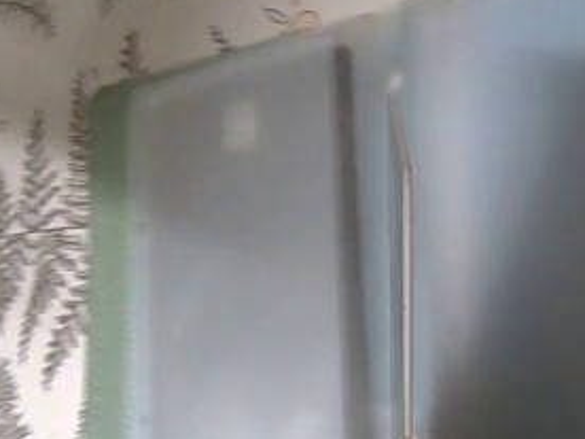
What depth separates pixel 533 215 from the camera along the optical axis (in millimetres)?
137

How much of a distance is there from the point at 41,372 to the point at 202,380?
5.5cm

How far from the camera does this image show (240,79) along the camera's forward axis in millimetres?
189

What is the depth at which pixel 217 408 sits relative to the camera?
17.7 cm

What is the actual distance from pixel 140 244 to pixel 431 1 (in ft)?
0.290

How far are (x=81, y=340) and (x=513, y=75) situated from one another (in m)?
0.123

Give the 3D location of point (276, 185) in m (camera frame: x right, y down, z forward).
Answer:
(-0.003, -0.007, 0.175)

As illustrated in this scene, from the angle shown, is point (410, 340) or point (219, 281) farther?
point (219, 281)

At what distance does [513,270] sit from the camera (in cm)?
13.7

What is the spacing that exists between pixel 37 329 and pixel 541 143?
140mm

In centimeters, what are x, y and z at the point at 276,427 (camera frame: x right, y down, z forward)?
(-0.3, 4.2, 16.6)

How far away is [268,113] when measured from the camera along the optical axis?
0.181 metres

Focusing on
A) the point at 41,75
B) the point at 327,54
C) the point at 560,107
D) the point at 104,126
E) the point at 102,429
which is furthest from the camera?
the point at 41,75

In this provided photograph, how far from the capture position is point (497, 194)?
14.3cm

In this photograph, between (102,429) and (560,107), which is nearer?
(560,107)

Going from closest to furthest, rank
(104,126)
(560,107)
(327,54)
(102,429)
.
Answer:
(560,107) → (327,54) → (102,429) → (104,126)

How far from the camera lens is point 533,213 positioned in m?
0.137

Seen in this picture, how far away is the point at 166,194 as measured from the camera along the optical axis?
7.86 inches

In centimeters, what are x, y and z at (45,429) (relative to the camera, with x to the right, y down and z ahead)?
(-6.0, 5.2, 20.9)

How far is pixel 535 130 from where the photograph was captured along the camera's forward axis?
0.141 metres

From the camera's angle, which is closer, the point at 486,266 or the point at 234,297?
the point at 486,266

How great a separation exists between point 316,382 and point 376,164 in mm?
44

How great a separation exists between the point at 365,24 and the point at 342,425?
8.3cm
